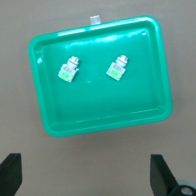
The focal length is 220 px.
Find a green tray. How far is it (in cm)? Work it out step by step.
Location: (102, 119)
Edge pixels: (35, 88), (166, 66)
Span in the image = √((166 - 35)² + (88 - 66)²) = 133 px
Physical span ≈ 33.2 cm
Depth = focal length × physical span / span in the image = 220 × 33.2 / 133 = 54.9 cm
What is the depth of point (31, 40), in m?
0.548
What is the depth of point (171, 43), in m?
0.559
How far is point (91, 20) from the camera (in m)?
0.562
